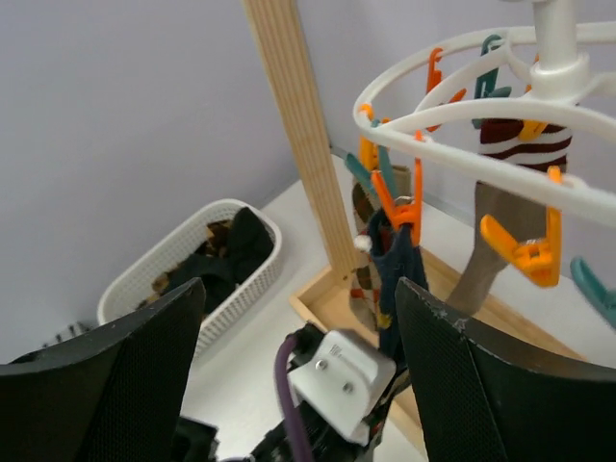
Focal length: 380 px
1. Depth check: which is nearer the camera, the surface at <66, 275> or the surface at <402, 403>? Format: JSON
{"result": "surface at <402, 403>"}
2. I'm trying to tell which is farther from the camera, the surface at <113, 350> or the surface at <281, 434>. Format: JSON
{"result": "surface at <281, 434>"}
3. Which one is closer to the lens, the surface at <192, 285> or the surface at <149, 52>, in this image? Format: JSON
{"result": "surface at <192, 285>"}
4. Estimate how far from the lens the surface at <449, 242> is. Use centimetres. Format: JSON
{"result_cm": 71.6}
